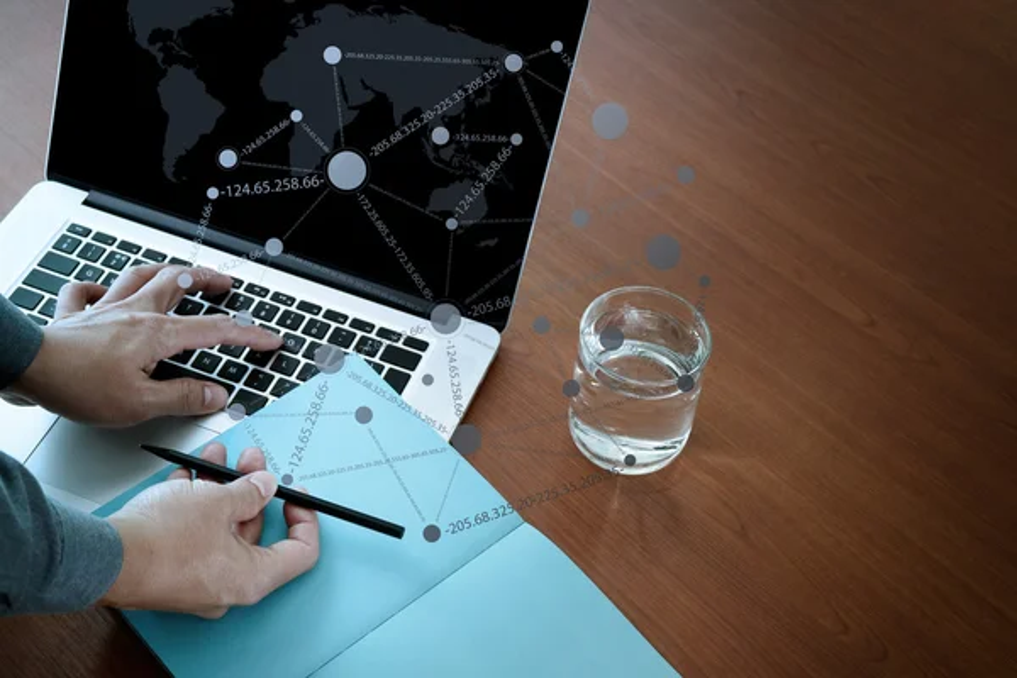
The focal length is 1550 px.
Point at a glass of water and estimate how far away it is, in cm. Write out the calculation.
Pixel: (638, 378)
Edge pixels: (619, 472), (655, 288)
Apparent size = √((655 - 619)² + (472 - 288)²) = 187 px
Real size ≈ 10.2 cm
Depth = focal length · real size / apparent size = 1550 · 10.2 / 187 = 84.5 cm
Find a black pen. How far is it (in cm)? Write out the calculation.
Pixel: (280, 492)
Edge pixels: (141, 448), (402, 533)
Apparent size = √((402 - 141)² + (533 - 448)²) = 274 px
Real size ≈ 14.3 cm
Depth = focal length · real size / apparent size = 1550 · 14.3 / 274 = 80.9 cm
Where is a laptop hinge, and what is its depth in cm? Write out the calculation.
Pixel: (255, 253)
Edge pixels: (85, 199), (427, 311)
Apparent size = √((427 - 85)² + (311 - 199)²) = 360 px
Real size ≈ 21.3 cm
Depth = focal length · real size / apparent size = 1550 · 21.3 / 360 = 91.7 cm
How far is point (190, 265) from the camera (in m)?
0.916
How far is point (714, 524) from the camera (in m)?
0.829
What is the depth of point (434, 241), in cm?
87.5
